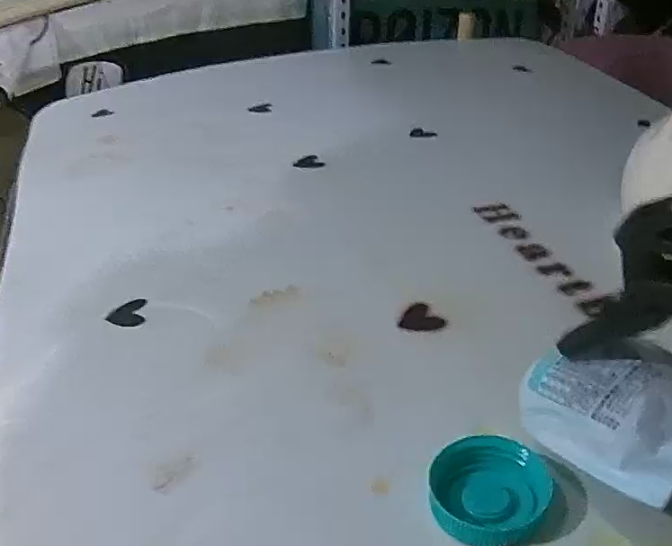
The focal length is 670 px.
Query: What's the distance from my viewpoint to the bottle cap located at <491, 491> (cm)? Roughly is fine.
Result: The depth is 25 cm.
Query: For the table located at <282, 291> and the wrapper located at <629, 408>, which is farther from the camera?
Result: The table sits farther back.
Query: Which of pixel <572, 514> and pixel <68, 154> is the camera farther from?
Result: That's pixel <68, 154>.
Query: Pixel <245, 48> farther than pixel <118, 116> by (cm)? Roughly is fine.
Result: My estimate is 26 cm.
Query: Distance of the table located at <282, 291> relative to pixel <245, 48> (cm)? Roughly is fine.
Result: ~68 cm
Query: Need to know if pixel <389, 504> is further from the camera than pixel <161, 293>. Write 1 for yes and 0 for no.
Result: 0
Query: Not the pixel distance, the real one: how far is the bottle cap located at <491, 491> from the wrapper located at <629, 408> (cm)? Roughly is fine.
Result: Somewhere around 7 cm.
